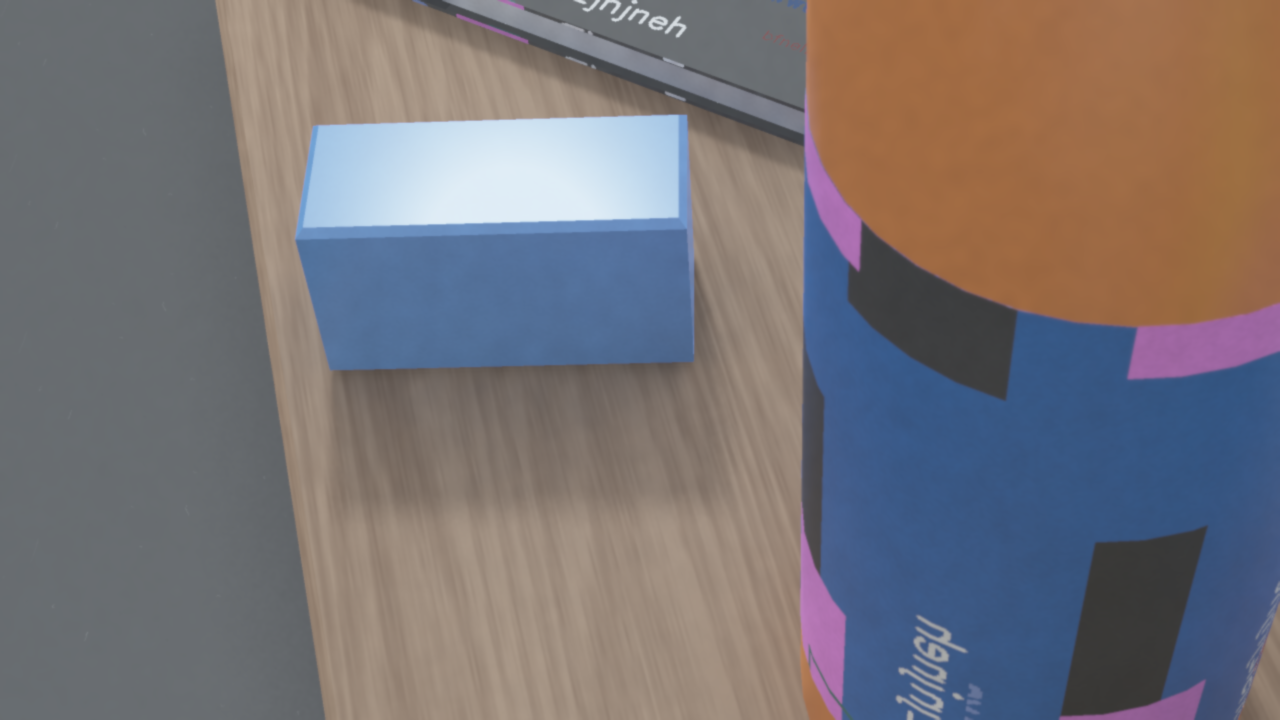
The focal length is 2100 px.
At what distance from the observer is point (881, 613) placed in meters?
0.266

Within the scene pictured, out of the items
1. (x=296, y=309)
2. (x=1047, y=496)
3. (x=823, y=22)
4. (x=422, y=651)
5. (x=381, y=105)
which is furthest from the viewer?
(x=381, y=105)

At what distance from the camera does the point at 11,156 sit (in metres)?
1.354

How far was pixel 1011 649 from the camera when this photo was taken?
0.256 m

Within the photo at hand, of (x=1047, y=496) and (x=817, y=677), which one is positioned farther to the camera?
(x=817, y=677)

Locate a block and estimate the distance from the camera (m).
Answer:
(500, 242), 0.338 m

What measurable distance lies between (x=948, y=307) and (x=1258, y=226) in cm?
3.3

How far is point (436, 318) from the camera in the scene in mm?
353

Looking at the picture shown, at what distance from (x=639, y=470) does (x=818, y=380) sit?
0.101 meters

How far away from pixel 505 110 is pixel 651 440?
85mm

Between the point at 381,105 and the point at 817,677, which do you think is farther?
the point at 381,105

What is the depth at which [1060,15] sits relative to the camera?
0.188 meters

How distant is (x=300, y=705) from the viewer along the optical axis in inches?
42.69

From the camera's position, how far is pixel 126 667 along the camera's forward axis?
1104 millimetres

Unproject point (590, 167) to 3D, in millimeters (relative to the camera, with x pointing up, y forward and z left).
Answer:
(31, 343, 8)

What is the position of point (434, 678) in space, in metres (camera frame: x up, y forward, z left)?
(-0.049, 0.325, 0.032)

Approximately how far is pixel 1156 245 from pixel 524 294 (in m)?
0.165

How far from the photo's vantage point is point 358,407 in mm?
360
